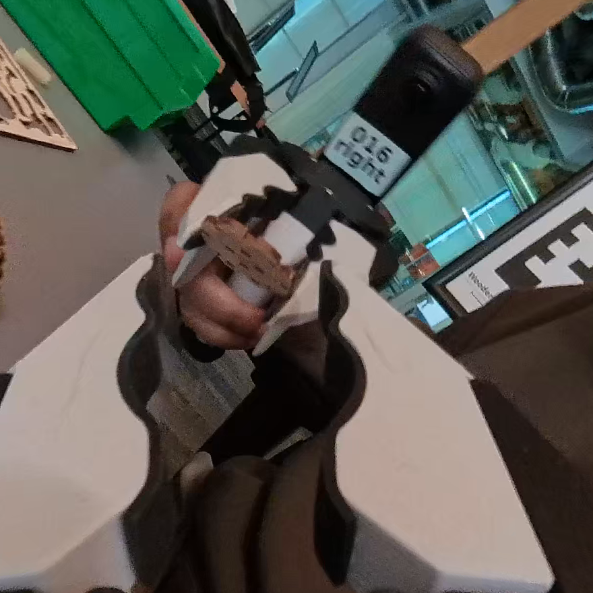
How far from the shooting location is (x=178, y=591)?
0.709ft

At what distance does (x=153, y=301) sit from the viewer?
0.377ft

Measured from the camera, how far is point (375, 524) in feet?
0.226

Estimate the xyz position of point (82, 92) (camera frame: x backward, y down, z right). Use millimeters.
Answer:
(-422, -159, -171)

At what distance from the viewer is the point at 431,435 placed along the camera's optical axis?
0.083 m

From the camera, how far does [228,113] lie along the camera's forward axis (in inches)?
71.34

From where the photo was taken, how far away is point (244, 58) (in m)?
1.599

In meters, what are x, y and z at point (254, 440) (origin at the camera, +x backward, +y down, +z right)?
(-0.418, 0.114, -0.036)

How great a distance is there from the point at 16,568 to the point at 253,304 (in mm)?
216

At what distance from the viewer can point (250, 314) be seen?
0.268 meters

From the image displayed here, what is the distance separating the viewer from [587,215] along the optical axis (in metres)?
0.810

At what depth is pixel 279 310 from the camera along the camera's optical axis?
0.552 feet

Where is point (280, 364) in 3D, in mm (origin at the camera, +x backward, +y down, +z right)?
(-378, 49, -14)
